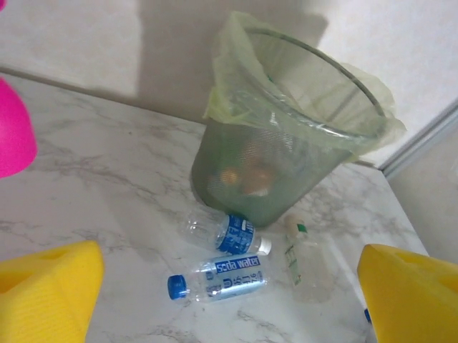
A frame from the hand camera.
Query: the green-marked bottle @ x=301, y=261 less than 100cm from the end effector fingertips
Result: Yes.
